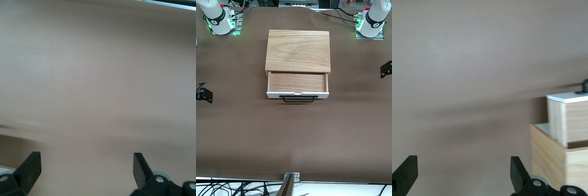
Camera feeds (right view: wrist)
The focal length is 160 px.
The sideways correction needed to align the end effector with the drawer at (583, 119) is 282 millimetres right.
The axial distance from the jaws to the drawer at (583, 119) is 227 millimetres.
